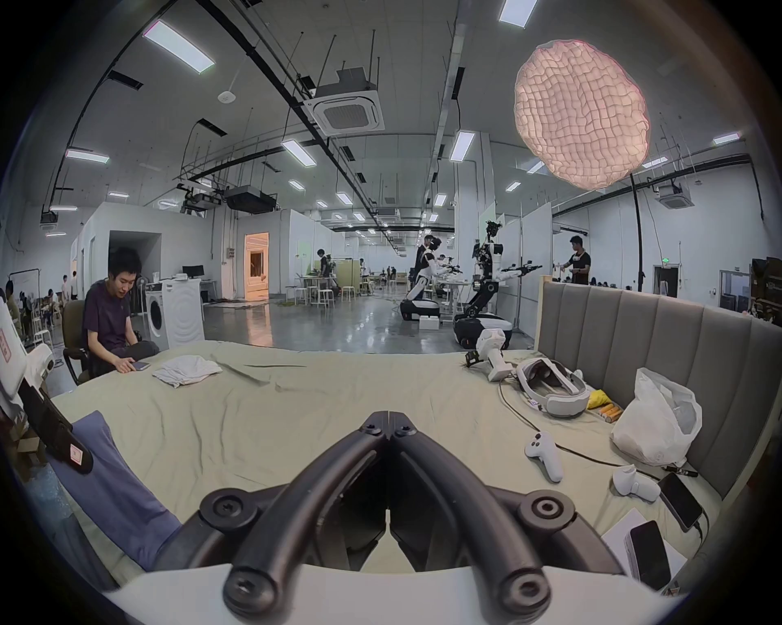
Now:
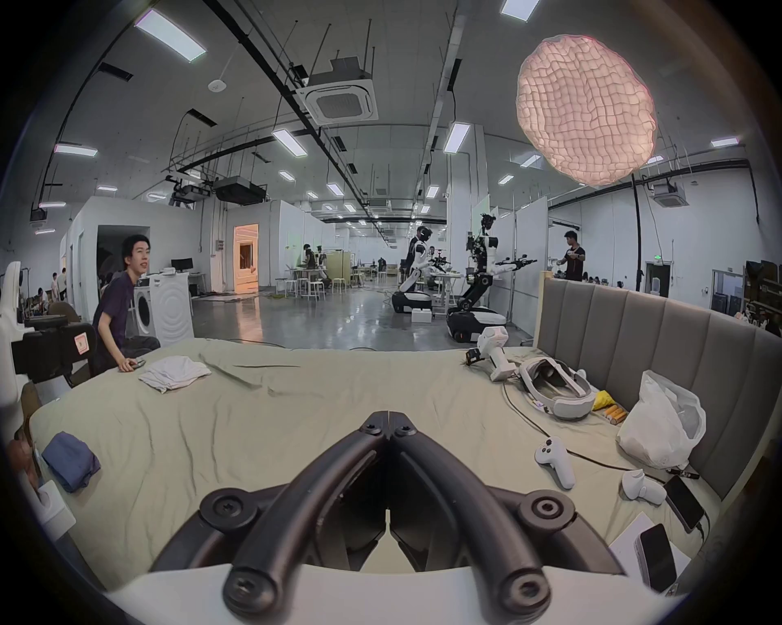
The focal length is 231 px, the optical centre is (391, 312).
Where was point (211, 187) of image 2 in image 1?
[222, 196]
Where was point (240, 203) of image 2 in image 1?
[251, 212]
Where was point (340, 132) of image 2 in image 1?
[348, 142]
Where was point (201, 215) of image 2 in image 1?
[212, 223]
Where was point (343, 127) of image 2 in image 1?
[350, 137]
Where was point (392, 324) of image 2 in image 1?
[400, 331]
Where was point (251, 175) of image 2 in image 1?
[262, 185]
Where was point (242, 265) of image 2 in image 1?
[253, 273]
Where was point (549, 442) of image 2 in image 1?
[538, 436]
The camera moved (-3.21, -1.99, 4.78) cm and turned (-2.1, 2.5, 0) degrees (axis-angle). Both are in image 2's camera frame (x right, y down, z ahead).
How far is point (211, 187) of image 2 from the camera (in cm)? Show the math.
Same point in image 1: (222, 196)
Lens distortion: too large to triangulate
Depth ≈ 487.1 cm
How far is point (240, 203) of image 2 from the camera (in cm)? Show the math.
Same point in image 1: (251, 212)
Lens distortion: too large to triangulate
Depth ≈ 583.4 cm
